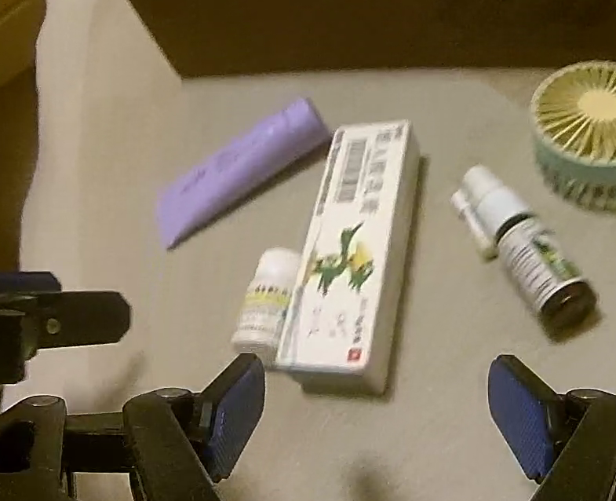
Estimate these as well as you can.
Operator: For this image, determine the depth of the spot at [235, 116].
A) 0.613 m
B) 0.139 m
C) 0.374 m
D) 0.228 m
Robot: C) 0.374 m
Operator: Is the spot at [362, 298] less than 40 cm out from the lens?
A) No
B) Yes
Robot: B) Yes
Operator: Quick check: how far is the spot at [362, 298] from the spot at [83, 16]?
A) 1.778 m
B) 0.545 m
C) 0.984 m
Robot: B) 0.545 m
